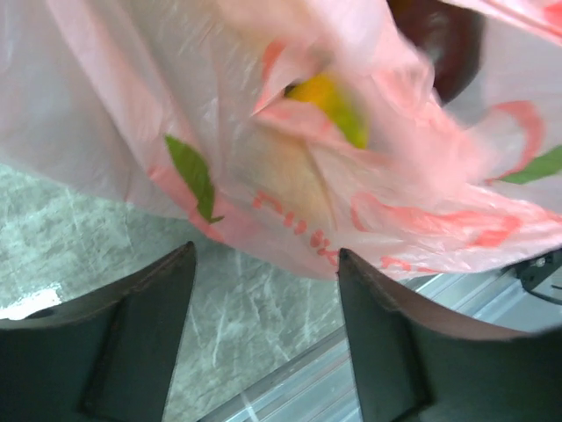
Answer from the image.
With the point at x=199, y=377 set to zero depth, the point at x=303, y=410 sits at 39 mm.
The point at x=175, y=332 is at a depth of 122 mm.
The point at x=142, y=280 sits 102 mm from the camera.
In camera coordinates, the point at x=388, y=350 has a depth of 80 mm.
